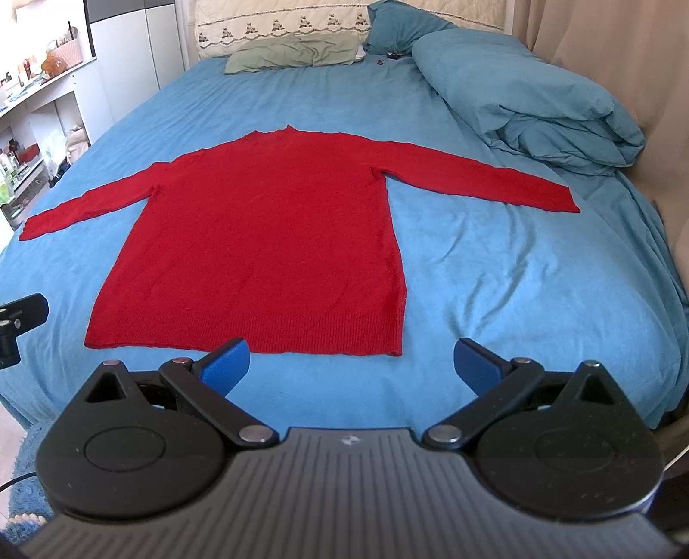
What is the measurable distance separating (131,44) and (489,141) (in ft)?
5.470

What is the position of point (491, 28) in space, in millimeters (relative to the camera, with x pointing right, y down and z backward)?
(797, -1386, -1263)

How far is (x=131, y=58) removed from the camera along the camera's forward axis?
1.032 m

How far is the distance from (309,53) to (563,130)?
3.911 ft

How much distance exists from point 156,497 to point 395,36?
1796 mm

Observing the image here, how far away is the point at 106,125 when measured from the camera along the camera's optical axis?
3.189 feet

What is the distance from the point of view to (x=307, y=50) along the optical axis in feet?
4.146

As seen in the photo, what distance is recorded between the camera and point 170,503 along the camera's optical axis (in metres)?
0.036

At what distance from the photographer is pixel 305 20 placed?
130.9cm

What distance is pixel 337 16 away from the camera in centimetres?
129.8

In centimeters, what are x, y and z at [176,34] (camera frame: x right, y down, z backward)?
(-108.1, -151.6, -136.2)

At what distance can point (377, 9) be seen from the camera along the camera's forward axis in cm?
124.8

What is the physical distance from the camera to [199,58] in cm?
146.2

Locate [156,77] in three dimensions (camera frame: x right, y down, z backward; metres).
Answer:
(-1.074, -1.105, -1.297)

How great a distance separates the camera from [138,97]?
3.852ft
